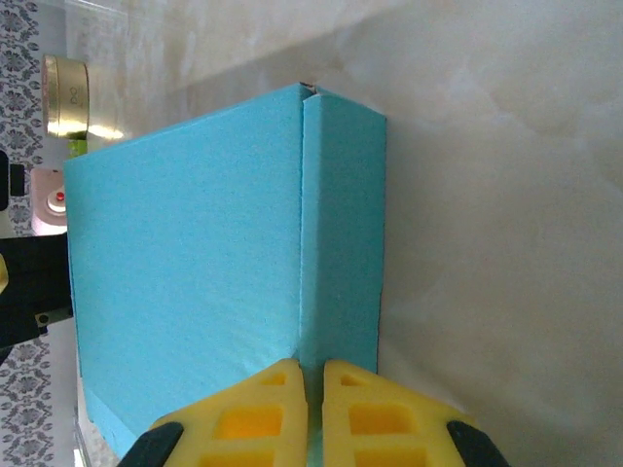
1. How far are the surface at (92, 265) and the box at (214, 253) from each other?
123 mm
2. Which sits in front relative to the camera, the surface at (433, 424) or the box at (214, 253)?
The surface at (433, 424).
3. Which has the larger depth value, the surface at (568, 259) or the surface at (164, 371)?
Farther: the surface at (164, 371)
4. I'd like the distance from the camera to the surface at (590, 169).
67 mm.
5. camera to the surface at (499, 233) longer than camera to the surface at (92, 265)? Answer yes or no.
no
